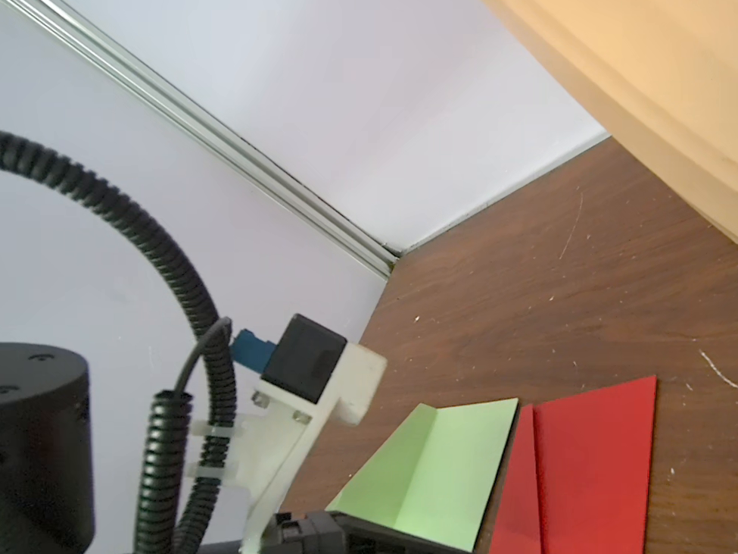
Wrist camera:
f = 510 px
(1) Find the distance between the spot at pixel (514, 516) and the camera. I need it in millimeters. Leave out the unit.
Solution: 309
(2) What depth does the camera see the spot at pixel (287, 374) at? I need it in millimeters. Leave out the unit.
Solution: 212
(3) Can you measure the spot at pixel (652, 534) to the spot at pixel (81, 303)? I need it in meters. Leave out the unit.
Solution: 0.673
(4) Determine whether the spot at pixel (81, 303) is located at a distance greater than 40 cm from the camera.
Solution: Yes
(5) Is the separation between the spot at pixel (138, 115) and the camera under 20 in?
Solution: No
